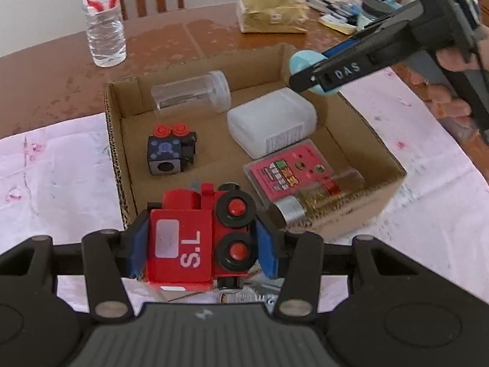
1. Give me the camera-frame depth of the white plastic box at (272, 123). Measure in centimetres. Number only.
32.3
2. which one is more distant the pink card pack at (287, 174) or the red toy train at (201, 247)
pink card pack
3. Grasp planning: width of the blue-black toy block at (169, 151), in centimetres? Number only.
5.1
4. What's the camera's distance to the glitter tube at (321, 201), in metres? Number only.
0.258
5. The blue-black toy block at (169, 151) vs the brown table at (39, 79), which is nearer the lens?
blue-black toy block
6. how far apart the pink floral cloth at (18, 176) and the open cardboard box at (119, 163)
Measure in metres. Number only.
0.175
